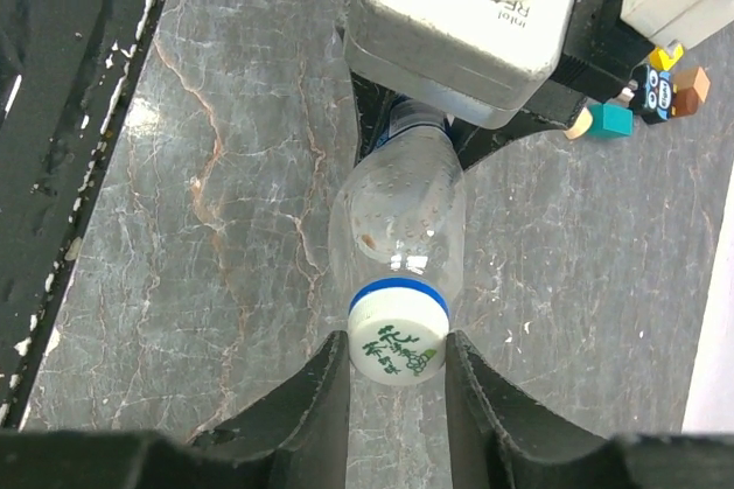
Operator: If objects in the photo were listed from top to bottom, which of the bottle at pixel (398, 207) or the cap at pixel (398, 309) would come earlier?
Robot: The bottle.
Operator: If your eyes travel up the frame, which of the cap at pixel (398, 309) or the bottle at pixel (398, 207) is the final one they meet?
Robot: The bottle.
